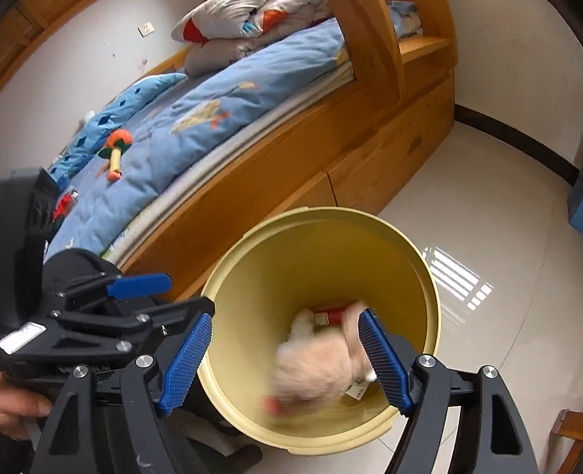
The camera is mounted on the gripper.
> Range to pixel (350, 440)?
148 mm
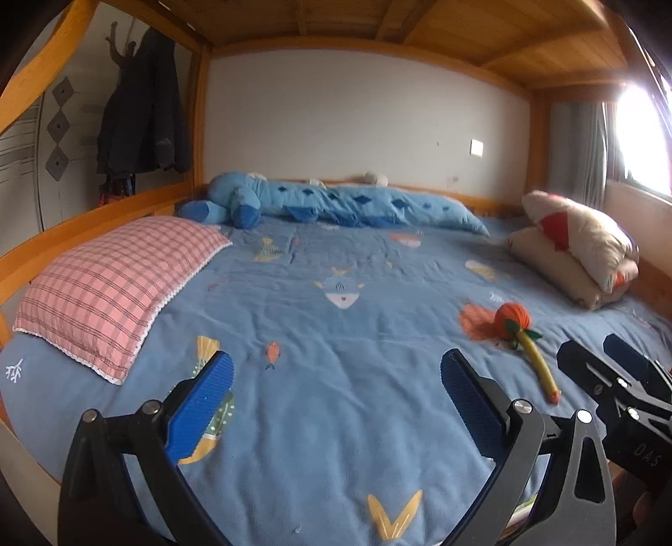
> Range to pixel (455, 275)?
730 mm
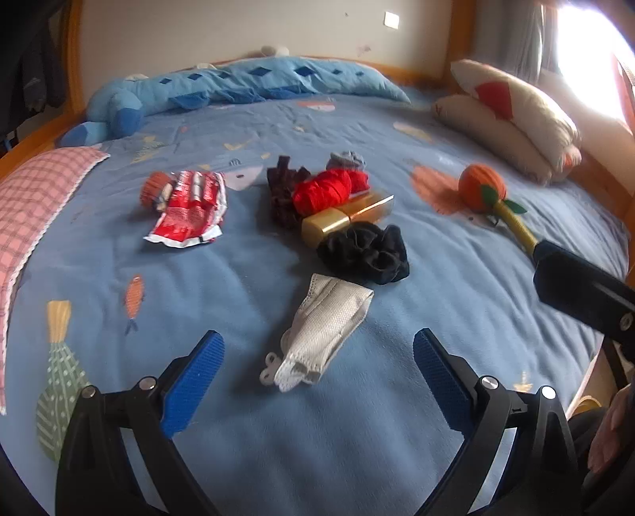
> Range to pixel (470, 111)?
607 mm
